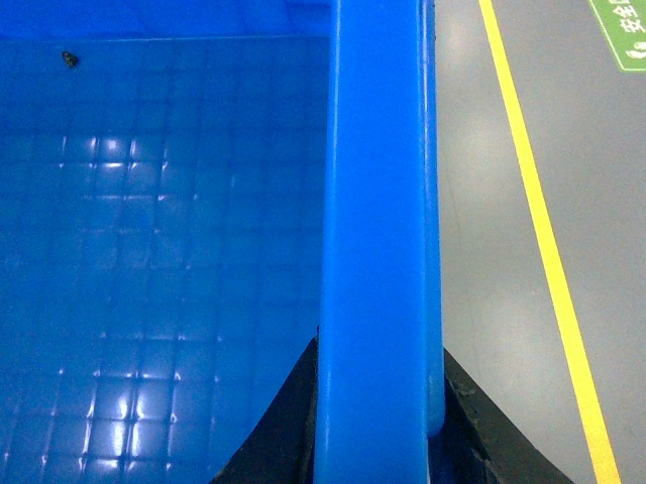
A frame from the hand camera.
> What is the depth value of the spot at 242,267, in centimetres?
Somewhere near 23.3 cm.
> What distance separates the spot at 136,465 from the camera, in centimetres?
Somewhere near 21.4 cm.
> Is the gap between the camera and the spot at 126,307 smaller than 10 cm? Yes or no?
no
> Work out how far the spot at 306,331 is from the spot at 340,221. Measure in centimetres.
About 16.5 cm apart.
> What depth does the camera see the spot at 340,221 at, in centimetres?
I'd say 6.7 cm.
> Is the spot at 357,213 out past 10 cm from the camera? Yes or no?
no
